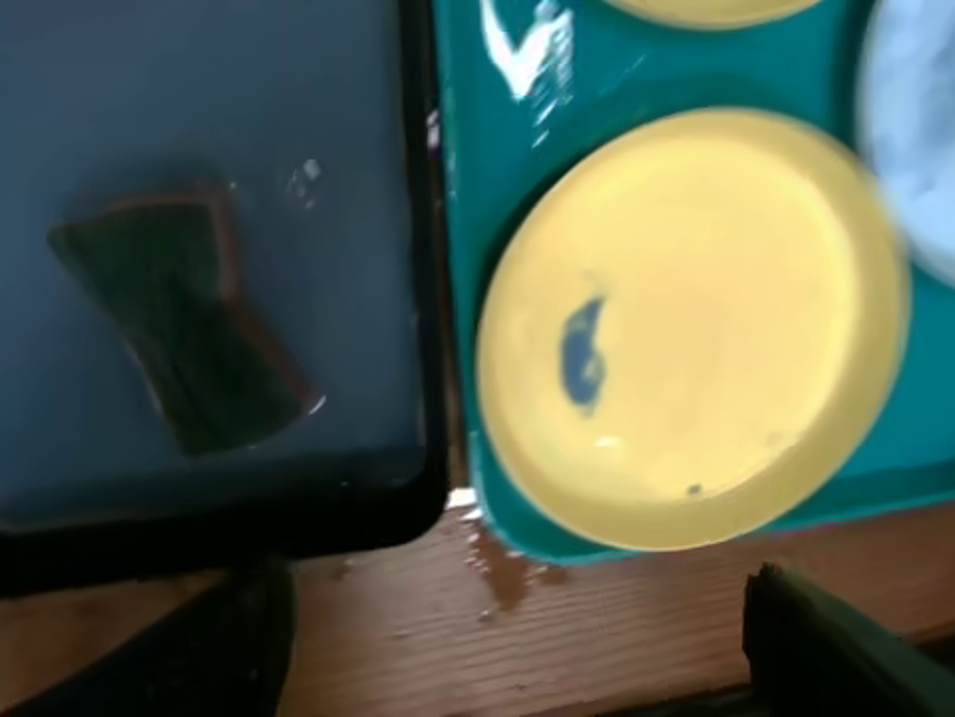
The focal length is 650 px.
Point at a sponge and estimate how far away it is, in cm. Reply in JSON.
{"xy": [182, 327], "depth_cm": 22.4}
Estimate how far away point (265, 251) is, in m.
0.230
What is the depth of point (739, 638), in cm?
34.6
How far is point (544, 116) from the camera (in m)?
0.239
